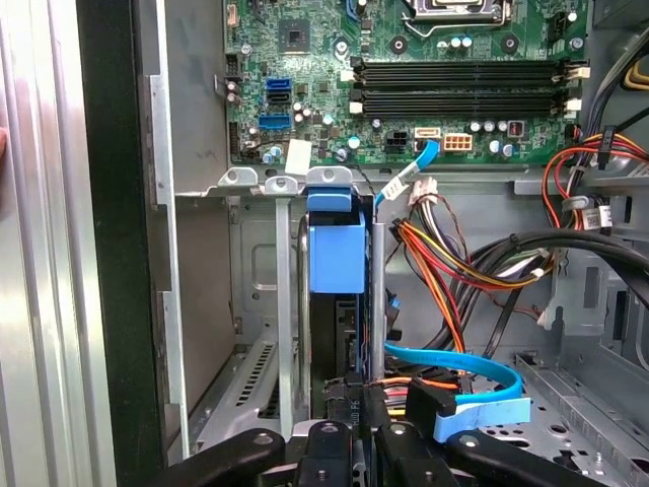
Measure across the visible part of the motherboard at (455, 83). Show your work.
True span ≈ 24.0 cm
Edges: (224, 83), (581, 83)
Span in the image = 581 - 224 = 357 px
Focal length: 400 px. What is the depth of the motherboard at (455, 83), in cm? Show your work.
Depth = focal length · true span / span in the image = 400 · 24.0 / 357 = 26.9 cm
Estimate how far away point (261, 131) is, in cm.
28.5
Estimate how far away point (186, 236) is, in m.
0.220
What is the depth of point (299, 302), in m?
0.165
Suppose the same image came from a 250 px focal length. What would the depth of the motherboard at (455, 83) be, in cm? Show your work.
Depth = focal length · true span / span in the image = 250 · 24.0 / 357 = 16.8 cm
